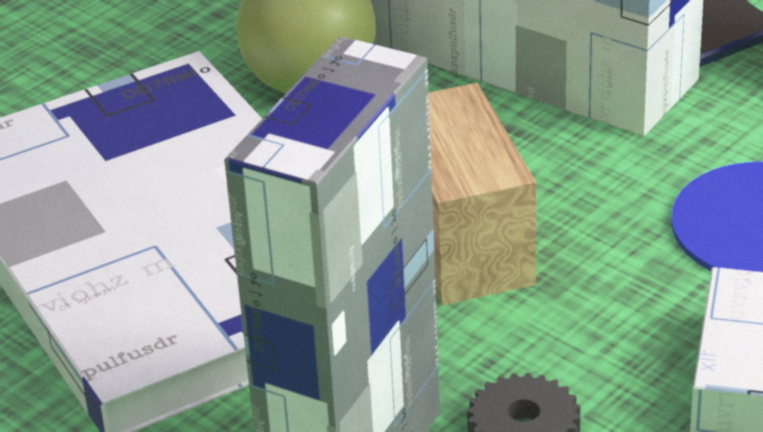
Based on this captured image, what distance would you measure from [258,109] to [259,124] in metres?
0.337

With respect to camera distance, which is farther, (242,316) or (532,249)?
(532,249)

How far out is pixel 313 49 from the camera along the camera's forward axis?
1076 millimetres

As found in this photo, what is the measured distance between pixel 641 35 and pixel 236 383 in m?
0.273

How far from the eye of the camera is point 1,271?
39.07 inches

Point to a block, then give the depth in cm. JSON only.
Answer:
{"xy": [479, 200], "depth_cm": 94.7}

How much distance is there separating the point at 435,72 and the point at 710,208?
18.6 cm

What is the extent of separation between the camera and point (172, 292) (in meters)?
0.958

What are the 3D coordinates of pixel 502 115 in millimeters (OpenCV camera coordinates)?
(63, -52, 1096)

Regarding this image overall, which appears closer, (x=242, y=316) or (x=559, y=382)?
(x=242, y=316)

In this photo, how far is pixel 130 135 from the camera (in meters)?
1.057

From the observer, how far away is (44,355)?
3.159 ft

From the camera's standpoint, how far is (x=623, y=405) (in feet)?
3.017

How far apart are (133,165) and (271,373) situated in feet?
0.817

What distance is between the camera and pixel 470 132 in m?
0.983

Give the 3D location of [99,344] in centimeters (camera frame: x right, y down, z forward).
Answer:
(-12.5, 5.7, 93.2)

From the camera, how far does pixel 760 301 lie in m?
0.926
